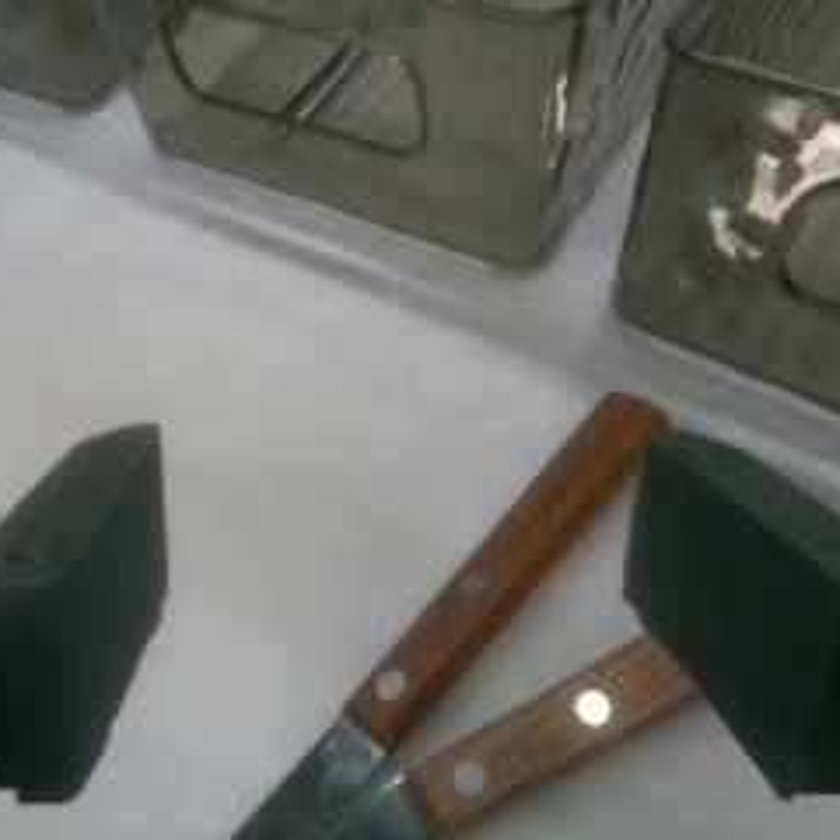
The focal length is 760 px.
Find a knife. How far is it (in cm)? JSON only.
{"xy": [495, 579], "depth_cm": 15.9}
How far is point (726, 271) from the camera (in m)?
0.167
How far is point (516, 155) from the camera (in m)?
0.184
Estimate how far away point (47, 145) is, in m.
0.284
